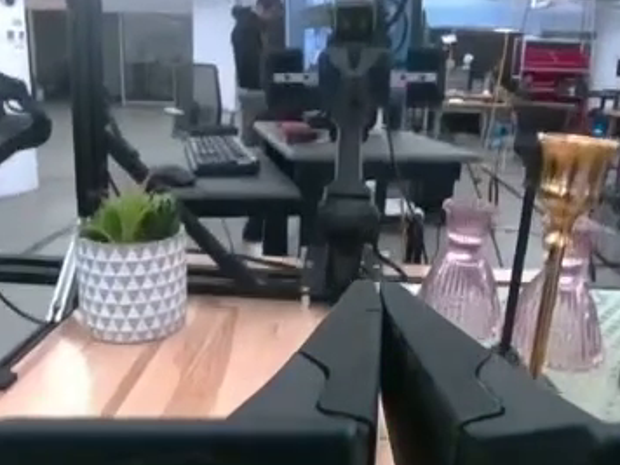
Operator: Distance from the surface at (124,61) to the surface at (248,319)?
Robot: Between the surface at (248,319) and the surface at (124,61), the distance is 463.1 centimetres.
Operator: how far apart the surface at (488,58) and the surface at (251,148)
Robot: The surface at (251,148) lies at a distance from the surface at (488,58) of about 355.5 centimetres.
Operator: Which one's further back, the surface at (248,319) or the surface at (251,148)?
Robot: Of the two, the surface at (248,319) and the surface at (251,148), the farther is the surface at (251,148).
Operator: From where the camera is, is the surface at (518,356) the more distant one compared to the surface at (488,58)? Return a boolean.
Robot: false
